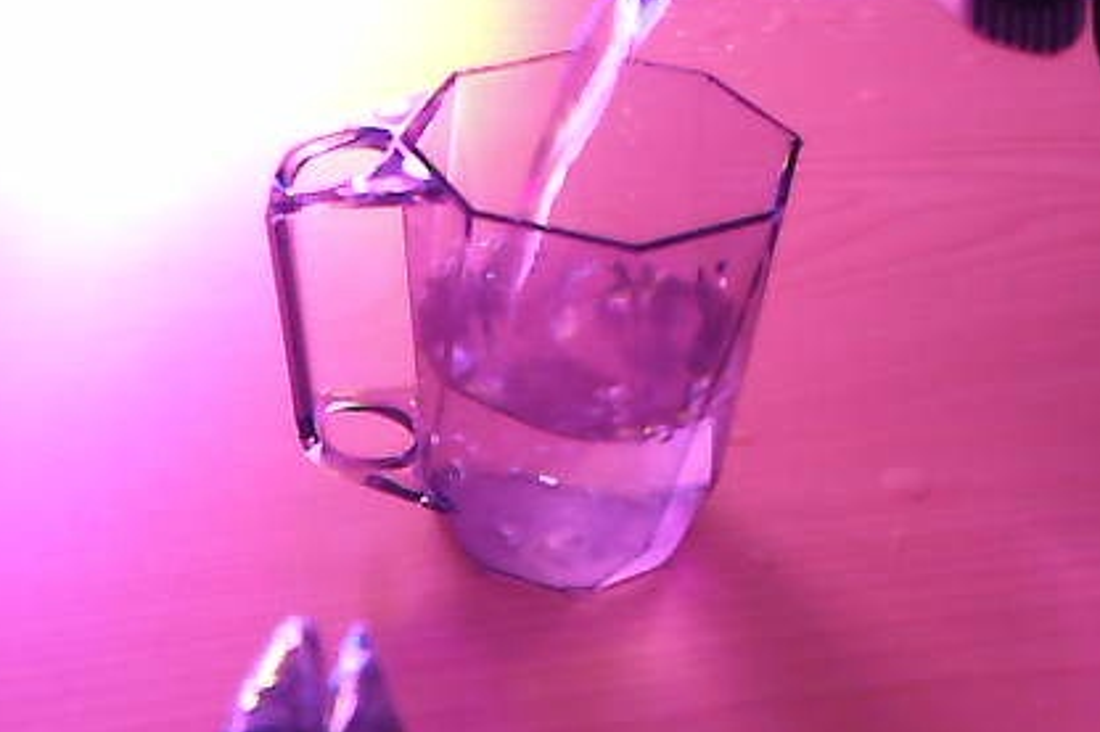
From the image, the width of the mug is estimated at 10.0 cm.
